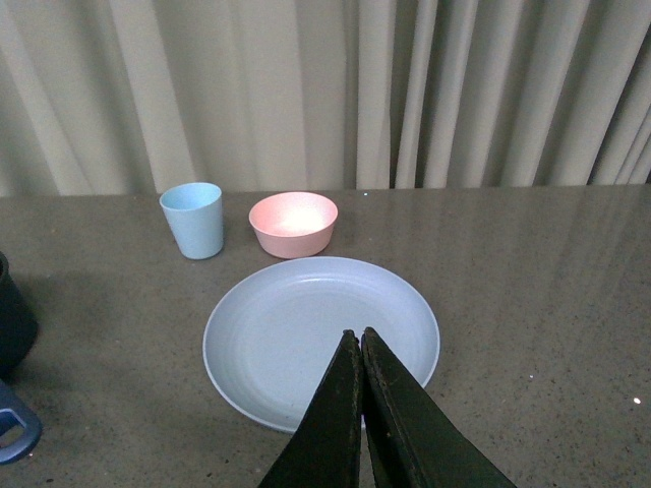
what is distance of the point at column 220, row 183 to the camera
Use a full sentence.
The point at column 220, row 183 lies at roughly 0.745 meters from the camera.
Measure the straight-line distance from the point at column 468, row 354 to the point at column 634, row 27. Use a full sentence.
A string stretched from the point at column 468, row 354 to the point at column 634, row 27 would measure 0.518 meters.
Is the point at column 468, row 354 nearer to the camera than the point at column 99, row 19, or the other way round? Use a full sentence.
In the depth comparison of the point at column 99, row 19 and the point at column 468, row 354, the closer one is the point at column 468, row 354.
Distance of the point at column 434, row 40 from the lens? Use a full sentence.
Relative to the camera, the point at column 434, row 40 sits at a depth of 0.593 meters.
Quick one: depth of the point at column 634, row 27? Use a full sentence.
The point at column 634, row 27 lies at roughly 0.552 meters from the camera.
